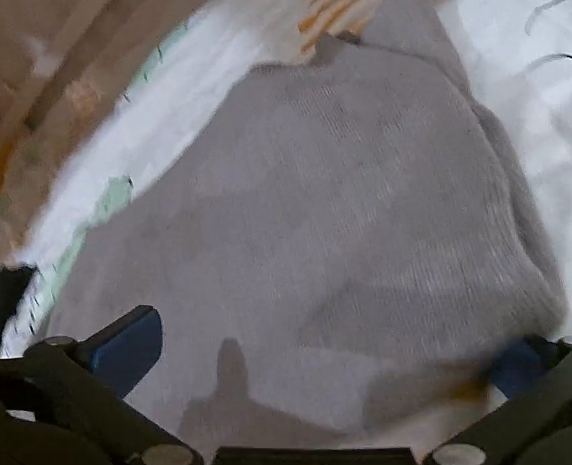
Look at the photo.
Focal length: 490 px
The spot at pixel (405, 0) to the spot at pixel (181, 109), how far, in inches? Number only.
15.7

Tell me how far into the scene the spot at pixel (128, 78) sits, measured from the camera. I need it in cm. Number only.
102.4

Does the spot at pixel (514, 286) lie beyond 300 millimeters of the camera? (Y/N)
N

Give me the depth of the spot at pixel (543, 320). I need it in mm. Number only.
104

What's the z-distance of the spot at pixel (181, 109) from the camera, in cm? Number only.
57.4

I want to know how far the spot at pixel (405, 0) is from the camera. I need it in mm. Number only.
224

